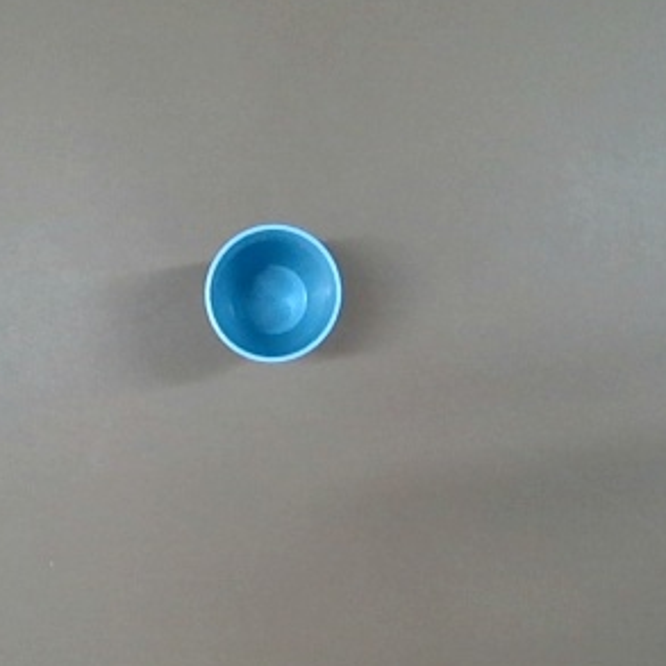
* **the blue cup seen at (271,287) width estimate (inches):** 3.4
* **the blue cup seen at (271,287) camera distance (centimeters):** 59.3
